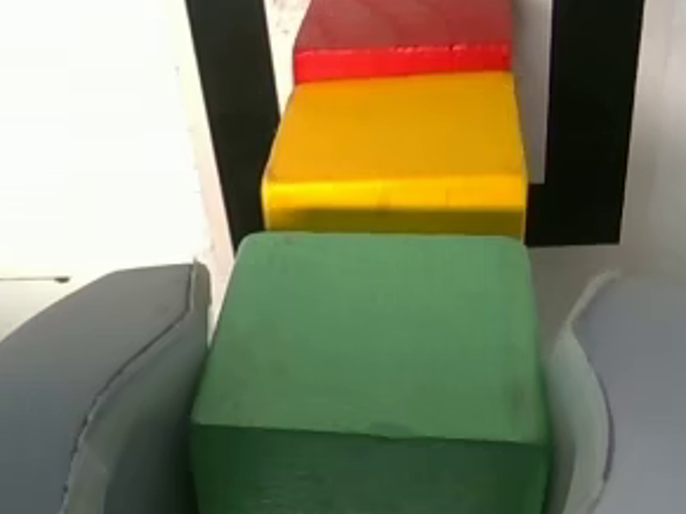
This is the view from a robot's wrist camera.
1. distance from camera to the spot at (675, 83), in centimetres? Number only.
21.7
2. For the log: distance between the spot at (258, 376) and the spot at (675, 83), in centimetres? Number only.
14.7
3. Given 8cm, is the spot at (482, 83) nearer the camera than that? Yes or no?
no
4. Out of the spot at (449, 163) and the spot at (642, 95), which one is the farther away?
spot at (642, 95)
5. Need depth of the spot at (258, 376) from the camera. In centimetres, please. Number only.
10.6
6. The spot at (298, 508) is how far from the spot at (449, 163), in centimetres? Number only.
6.5
